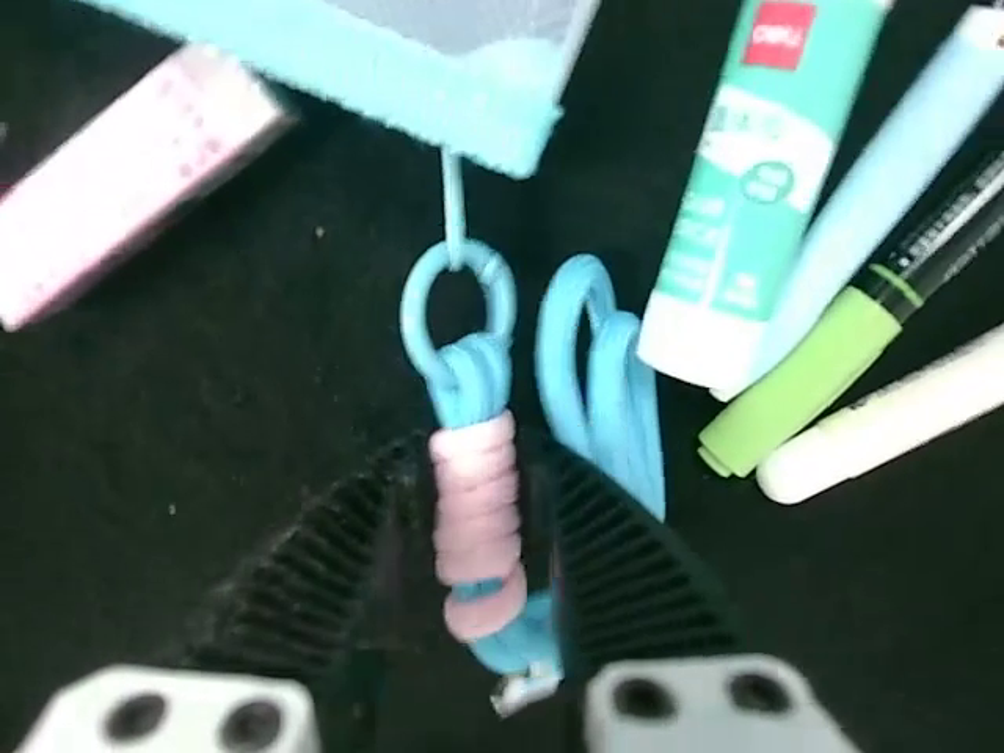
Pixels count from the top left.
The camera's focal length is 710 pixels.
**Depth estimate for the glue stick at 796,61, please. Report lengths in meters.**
0.104 meters

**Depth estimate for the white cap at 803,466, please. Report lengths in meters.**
0.137 meters

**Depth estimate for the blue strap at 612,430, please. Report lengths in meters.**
0.126 meters

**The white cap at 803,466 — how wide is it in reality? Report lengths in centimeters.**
1.5 centimeters

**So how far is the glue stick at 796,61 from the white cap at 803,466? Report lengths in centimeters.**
7.3 centimeters

